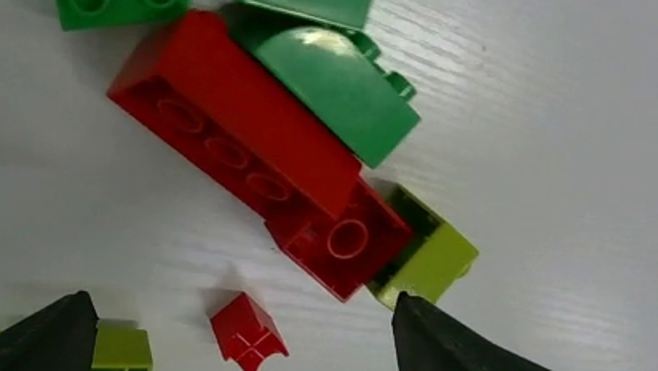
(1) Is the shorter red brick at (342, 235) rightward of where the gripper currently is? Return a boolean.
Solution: True
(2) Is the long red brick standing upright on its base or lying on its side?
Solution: Lying on its side
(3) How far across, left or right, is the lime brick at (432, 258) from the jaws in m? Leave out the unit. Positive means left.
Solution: -0.056
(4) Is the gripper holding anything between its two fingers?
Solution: No, the gripper does not appear to be holding anything between its fingers.
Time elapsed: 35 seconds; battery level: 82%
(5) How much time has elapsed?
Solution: 35 seconds
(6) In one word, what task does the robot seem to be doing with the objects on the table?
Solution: Picking
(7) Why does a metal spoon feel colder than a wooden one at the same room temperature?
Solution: Metal conducts heat away from your hand faster than wood does.
